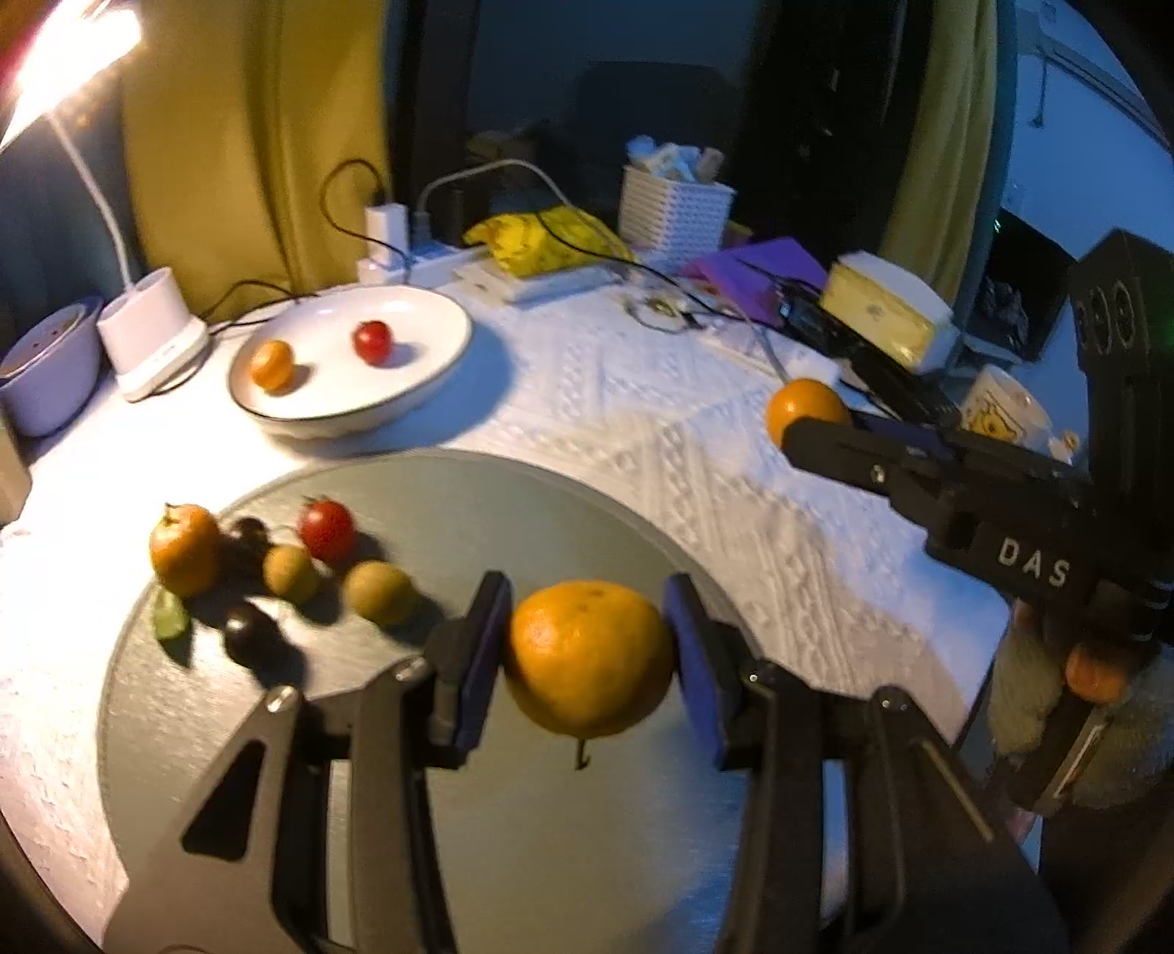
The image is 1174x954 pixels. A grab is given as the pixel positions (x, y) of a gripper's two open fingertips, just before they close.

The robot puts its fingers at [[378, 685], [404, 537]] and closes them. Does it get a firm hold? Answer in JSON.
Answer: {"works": true}

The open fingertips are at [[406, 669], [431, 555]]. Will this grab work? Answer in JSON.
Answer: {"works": false, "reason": "slips"}

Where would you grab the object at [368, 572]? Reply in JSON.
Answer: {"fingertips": [[335, 628], [439, 581]]}

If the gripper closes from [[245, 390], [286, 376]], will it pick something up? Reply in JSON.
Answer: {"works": false, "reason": "too_narrow"}

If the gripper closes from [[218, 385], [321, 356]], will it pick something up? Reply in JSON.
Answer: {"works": true}

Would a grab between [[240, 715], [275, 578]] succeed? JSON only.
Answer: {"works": false, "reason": "blocked"}

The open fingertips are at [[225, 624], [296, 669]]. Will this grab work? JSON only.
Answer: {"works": true}

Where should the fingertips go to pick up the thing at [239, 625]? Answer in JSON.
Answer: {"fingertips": [[205, 666], [318, 619]]}

